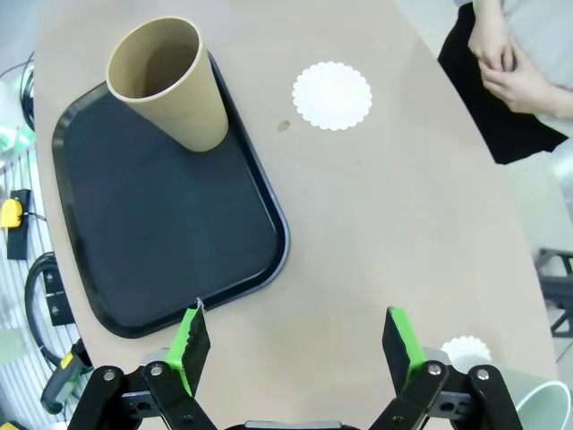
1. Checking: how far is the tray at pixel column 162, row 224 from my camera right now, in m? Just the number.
0.363
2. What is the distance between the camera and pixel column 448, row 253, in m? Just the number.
0.351
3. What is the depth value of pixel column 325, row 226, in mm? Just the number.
359
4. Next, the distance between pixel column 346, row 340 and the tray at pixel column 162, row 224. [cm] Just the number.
25.1
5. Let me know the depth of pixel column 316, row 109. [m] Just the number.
0.373
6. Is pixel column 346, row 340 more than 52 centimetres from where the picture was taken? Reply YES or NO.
NO
